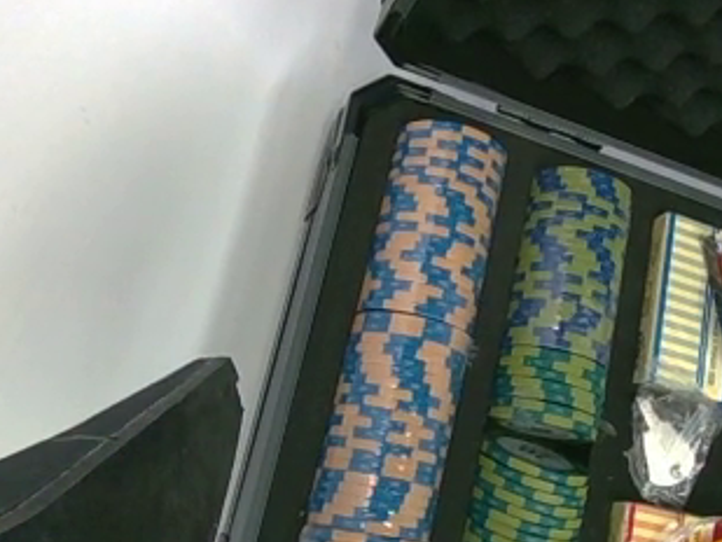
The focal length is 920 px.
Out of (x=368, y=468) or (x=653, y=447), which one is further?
(x=653, y=447)

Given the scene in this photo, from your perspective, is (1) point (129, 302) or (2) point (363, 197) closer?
(2) point (363, 197)

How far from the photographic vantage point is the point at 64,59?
0.34m

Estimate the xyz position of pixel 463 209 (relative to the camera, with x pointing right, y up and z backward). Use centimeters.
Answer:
(3.4, 2.0, -29.7)

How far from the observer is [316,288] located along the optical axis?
11.70 inches

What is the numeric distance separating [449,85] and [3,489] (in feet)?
0.81

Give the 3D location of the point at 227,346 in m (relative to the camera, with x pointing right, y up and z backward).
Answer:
(-0.047, -0.027, -0.335)

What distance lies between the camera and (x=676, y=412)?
0.31 metres

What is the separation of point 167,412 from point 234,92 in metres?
0.25

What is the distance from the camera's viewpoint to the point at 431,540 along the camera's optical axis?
284mm

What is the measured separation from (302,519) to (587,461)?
3.88 inches

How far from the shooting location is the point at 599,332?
30.1cm

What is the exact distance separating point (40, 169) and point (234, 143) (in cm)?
6.7

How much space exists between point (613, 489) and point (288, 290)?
5.33 inches

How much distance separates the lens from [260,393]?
1.045 feet

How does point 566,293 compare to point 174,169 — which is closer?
point 566,293

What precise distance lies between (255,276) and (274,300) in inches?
0.43

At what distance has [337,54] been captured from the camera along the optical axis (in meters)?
0.37

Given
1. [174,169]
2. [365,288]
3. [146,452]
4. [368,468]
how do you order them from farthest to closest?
[174,169]
[365,288]
[368,468]
[146,452]

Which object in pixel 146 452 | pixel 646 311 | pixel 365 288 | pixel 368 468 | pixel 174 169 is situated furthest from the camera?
pixel 174 169

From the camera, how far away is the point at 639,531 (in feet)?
0.97

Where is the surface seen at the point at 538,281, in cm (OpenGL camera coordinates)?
(6.0, -0.4, -30.6)

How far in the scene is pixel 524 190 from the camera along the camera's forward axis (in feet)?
1.05
